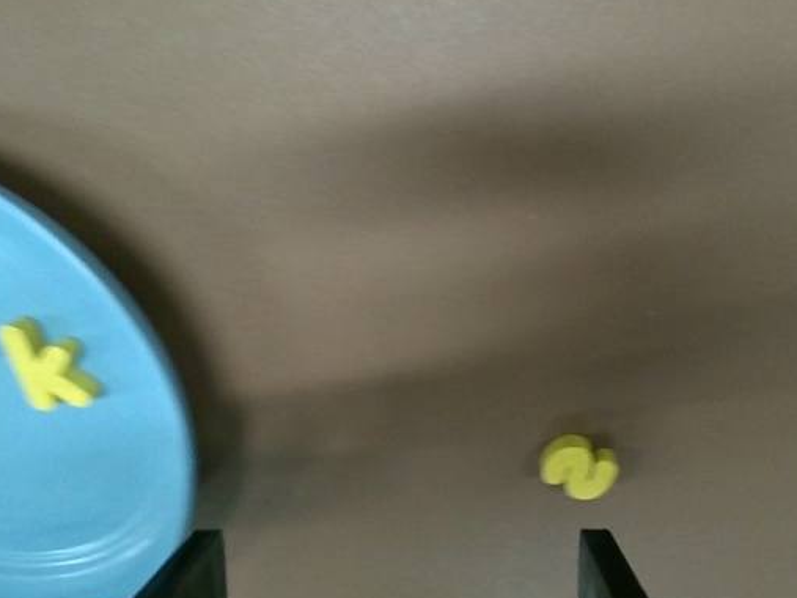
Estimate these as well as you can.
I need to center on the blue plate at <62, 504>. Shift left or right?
left
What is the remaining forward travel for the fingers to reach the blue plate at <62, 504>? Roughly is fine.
7 cm
